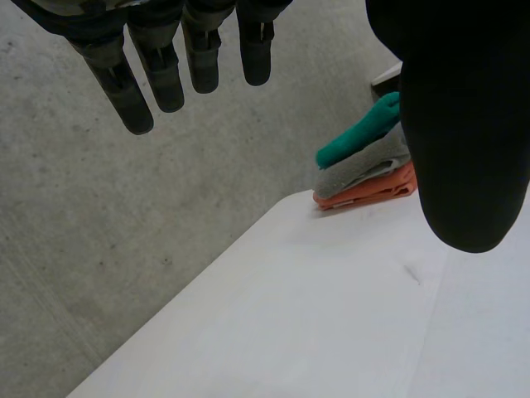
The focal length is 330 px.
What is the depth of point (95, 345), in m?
0.593
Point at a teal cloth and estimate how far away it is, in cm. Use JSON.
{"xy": [382, 118], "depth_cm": 55.2}
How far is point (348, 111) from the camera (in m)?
1.453
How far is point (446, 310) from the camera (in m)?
0.323
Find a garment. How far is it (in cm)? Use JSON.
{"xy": [385, 155], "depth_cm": 56.5}
